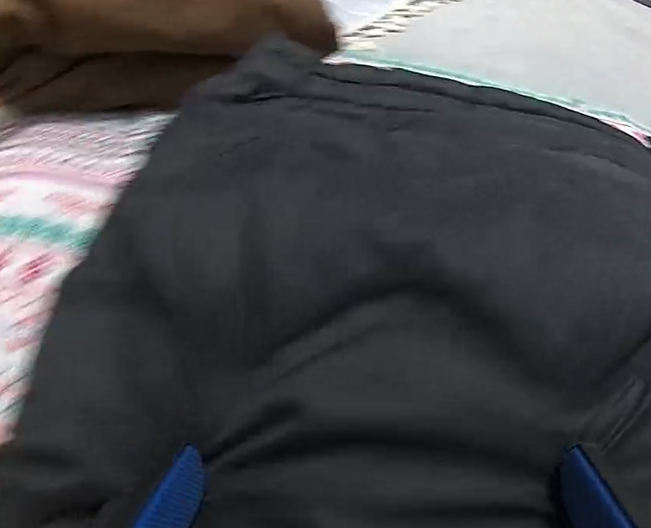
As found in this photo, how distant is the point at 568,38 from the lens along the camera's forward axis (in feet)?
1.84

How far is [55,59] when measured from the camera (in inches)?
10.03

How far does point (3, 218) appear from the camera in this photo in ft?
0.70

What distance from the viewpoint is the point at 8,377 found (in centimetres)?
14.9

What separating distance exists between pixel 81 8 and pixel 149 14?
45mm

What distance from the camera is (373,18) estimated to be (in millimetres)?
491

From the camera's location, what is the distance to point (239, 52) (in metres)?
0.27

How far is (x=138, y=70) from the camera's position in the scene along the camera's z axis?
0.28 m

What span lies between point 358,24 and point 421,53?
90 mm

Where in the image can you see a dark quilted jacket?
(399, 314)

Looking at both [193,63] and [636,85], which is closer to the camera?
[193,63]

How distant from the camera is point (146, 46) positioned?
0.26 metres

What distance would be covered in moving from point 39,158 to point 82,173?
42 millimetres

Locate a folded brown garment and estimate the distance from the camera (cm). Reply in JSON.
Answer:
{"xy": [148, 16], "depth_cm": 25.1}

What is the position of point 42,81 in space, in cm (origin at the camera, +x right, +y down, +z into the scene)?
(-18.9, -12.5, 26.5)

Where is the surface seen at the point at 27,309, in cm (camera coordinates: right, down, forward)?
(-12.5, 1.5, 17.4)

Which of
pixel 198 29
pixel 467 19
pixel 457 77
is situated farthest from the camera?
pixel 467 19

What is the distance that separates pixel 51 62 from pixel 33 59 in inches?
0.53

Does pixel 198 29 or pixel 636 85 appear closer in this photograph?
pixel 198 29
